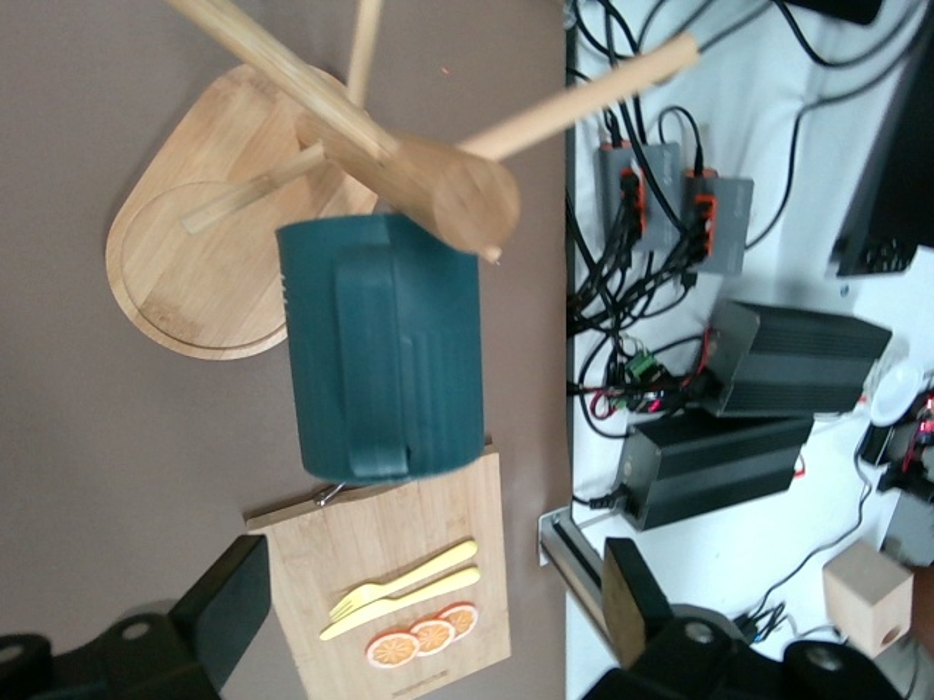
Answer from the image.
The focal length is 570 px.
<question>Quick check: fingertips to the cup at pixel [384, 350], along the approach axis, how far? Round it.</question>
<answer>1 inch</answer>
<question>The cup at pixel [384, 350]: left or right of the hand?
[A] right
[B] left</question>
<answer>[B] left</answer>
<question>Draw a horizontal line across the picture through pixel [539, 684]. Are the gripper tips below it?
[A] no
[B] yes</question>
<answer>[A] no</answer>
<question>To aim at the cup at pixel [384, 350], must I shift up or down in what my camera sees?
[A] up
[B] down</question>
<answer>[A] up</answer>
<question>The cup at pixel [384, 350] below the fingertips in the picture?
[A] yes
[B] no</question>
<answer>[B] no</answer>
